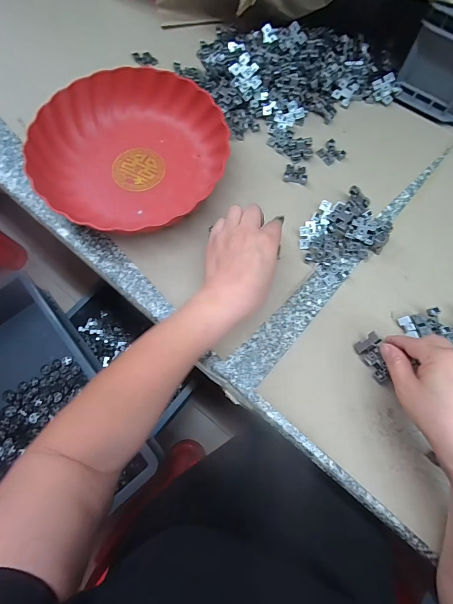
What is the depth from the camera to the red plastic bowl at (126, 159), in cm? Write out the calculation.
Edge pixels: (23, 149), (229, 149)
Physical size parallel to the image plane ≈ 27.3 cm
Size in pixels = 229 - 23 = 206 px
Focal length ≈ 300 px
Distance from the camera = focal length * physical size / size in pixels = 300 * 27.3 / 206 = 39.8 cm
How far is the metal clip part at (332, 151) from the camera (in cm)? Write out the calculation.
Edge pixels: (325, 142), (342, 159)
Physical size parallel to the image plane ≈ 3.4 cm
Size in pixels = sqrt((342 - 325)^2 + (159 - 142)^2) = 24 px
Distance from the camera = focal length * physical size / size in pixels = 300 * 3.4 / 24 = 42.5 cm
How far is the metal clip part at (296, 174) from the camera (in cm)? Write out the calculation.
Edge pixels: (283, 173), (307, 177)
Physical size parallel to the image plane ≈ 3.4 cm
Size in pixels = sqrt((307 - 283)^2 + (177 - 173)^2) = 24 px
Distance from the camera = focal length * physical size / size in pixels = 300 * 3.4 / 24 = 42.5 cm
